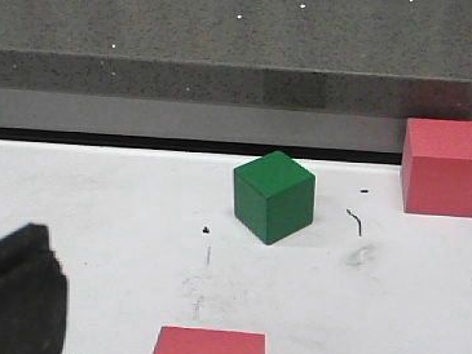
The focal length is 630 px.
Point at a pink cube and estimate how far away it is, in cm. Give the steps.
Pixel: (444, 155)
Edges: (440, 213), (446, 120)
Size in the image = sqrt((446 - 440)^2 + (213 - 120)^2) = 93 px
True size ≈ 8.0 cm
Depth = focal length * true size / size in the image = 630 * 8.0 / 93 = 54.2 cm
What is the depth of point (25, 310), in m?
0.086
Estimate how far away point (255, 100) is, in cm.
57.6
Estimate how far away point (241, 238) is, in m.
0.506
